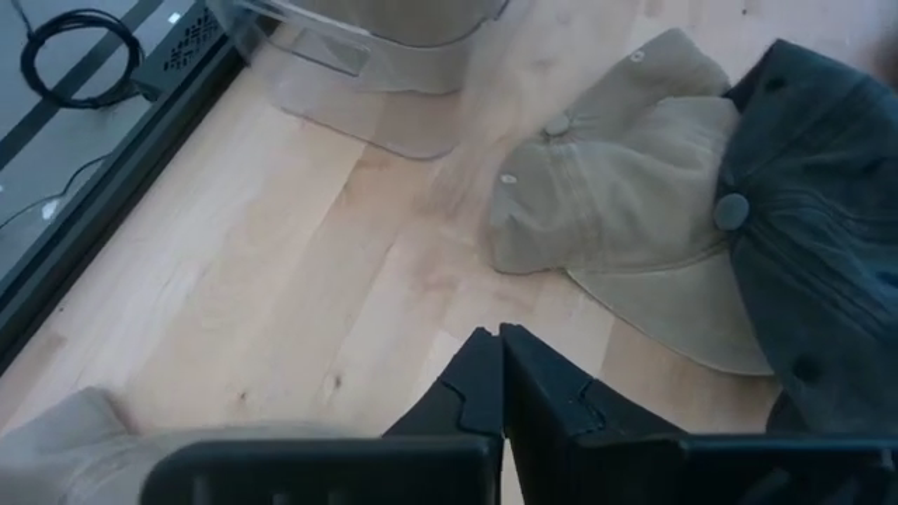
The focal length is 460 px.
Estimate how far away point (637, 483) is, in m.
0.043
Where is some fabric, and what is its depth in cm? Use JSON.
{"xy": [808, 167], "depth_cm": 20.8}
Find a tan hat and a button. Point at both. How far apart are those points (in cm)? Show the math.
Tan hat: at (604, 208), depth: about 23.5 cm
Button: at (731, 211), depth: about 21.6 cm
Offset across the image: about 5.5 cm
Depth offset = 23.5 - 21.6 = 1.9 cm
Straight-line distance = sqrt(offset across the image^2 + depth offset^2) = sqrt(5.5^2 + 1.9^2) = 5.8 cm
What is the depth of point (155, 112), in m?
0.287
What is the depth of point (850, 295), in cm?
18.1
